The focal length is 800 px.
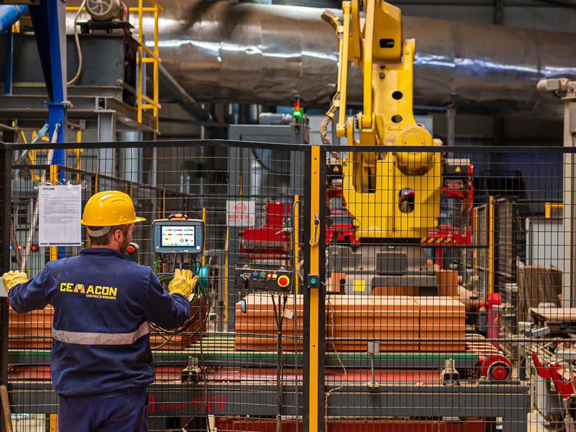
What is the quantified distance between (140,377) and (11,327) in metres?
1.27

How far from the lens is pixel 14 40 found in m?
9.14

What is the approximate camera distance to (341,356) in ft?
15.2

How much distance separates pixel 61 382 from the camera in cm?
397

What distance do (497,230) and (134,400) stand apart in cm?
581

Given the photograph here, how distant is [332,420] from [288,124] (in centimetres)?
882

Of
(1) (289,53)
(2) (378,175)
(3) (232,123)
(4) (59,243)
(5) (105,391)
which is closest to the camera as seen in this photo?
(5) (105,391)

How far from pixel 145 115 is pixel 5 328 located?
6.36 m

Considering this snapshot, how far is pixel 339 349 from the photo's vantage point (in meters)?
4.69

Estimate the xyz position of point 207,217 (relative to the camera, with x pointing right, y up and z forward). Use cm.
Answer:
(-122, -3, 1257)

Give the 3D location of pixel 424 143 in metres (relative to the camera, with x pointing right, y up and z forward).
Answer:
(1.15, 0.61, 6.71)

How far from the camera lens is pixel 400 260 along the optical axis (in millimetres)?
5408

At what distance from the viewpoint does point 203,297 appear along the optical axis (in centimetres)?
496

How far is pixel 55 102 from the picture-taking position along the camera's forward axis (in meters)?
7.68

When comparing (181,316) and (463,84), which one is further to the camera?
(463,84)

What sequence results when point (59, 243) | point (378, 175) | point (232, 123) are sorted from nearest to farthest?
point (59, 243), point (378, 175), point (232, 123)

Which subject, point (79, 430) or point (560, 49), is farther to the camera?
point (560, 49)

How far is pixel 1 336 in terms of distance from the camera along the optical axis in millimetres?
4794

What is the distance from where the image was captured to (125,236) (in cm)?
417

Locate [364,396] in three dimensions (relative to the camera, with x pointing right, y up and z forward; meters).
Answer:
(0.43, -1.03, 4.51)

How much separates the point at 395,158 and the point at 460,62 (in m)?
8.73

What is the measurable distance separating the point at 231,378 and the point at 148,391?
465 mm
